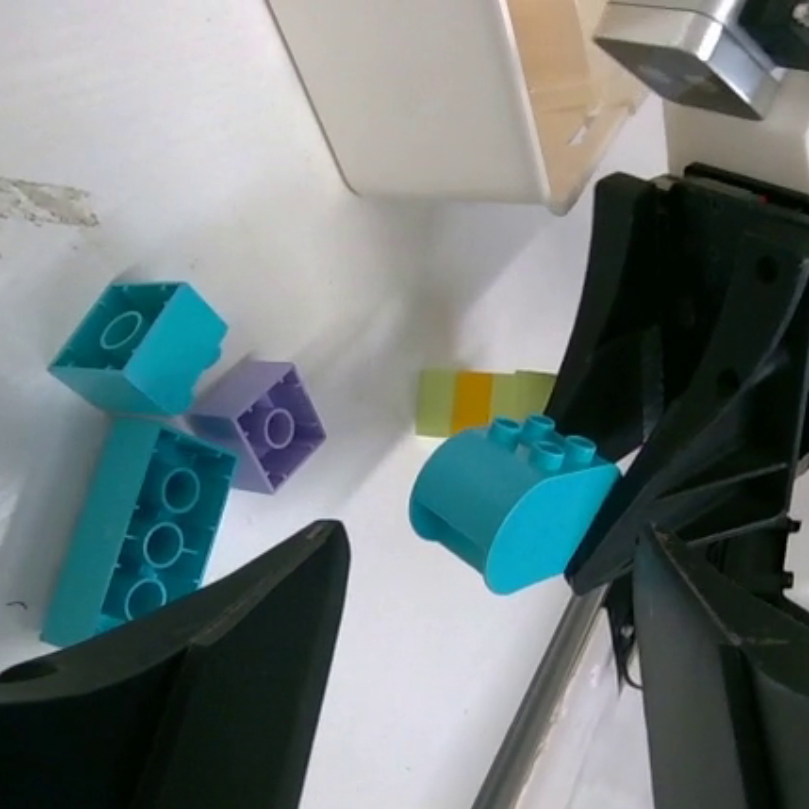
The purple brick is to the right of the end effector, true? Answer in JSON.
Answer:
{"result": false}
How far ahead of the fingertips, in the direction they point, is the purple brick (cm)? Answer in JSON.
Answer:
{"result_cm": 7.9}
